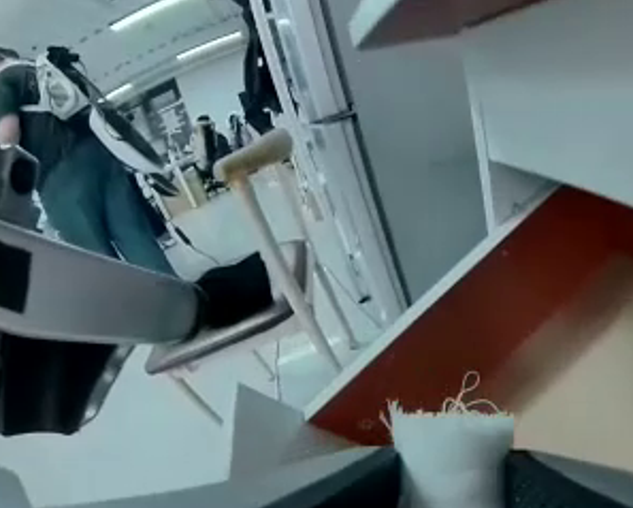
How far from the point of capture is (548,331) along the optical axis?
0.21m

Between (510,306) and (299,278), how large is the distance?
54.8 cm

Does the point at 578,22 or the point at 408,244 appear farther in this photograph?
the point at 408,244

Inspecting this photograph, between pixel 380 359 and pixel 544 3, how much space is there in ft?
0.72

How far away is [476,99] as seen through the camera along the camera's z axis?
0.564ft

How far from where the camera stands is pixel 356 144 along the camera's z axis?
0.56 m

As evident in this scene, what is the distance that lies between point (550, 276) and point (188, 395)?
77.7 cm

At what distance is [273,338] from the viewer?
2.018 ft

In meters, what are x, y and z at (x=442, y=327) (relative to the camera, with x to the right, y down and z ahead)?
(0.086, 0.052, 0.210)

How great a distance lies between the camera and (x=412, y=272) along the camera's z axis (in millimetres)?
655

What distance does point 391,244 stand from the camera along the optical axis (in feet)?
2.06

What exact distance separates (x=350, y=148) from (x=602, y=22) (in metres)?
0.50

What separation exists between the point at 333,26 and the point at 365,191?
276 millimetres

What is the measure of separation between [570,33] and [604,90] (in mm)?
26

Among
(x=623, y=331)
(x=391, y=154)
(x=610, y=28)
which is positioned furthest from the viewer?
(x=391, y=154)

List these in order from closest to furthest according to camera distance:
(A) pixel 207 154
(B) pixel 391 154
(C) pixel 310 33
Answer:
(C) pixel 310 33 < (B) pixel 391 154 < (A) pixel 207 154

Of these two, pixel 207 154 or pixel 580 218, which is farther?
pixel 207 154

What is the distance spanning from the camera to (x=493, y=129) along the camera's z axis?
6.45 inches

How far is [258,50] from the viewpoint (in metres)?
0.98

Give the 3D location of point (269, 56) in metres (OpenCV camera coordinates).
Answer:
(-0.170, -0.577, 0.955)

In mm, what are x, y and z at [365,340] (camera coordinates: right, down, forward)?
(155, 291, 1075)

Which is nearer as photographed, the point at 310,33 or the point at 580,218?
the point at 580,218

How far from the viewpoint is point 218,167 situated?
1.620ft
